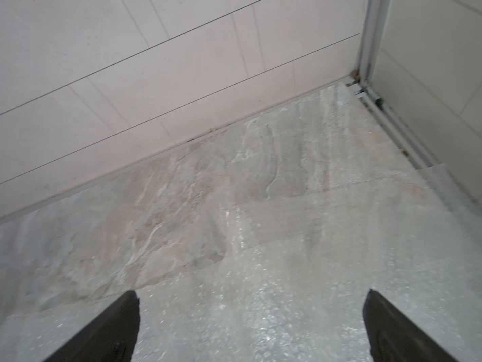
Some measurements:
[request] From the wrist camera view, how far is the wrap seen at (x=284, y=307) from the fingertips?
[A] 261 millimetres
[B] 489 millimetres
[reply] A
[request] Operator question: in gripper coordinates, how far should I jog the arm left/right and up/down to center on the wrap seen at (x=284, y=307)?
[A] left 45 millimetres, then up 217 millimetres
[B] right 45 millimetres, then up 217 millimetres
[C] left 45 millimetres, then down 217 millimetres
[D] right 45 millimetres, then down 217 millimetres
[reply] D
